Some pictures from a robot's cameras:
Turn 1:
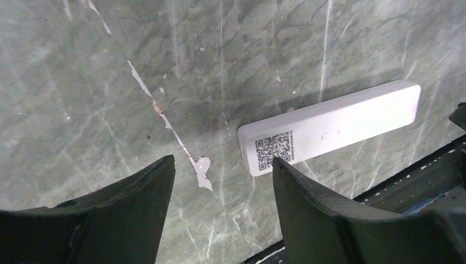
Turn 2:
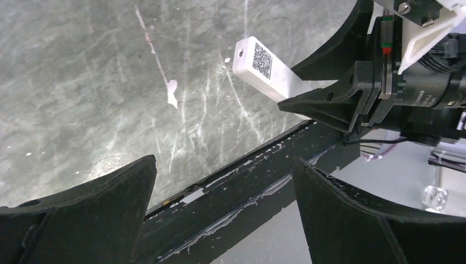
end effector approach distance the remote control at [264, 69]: 0.108 metres
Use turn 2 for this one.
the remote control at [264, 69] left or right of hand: right
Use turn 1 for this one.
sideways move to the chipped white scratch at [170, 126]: left by 0.037 metres
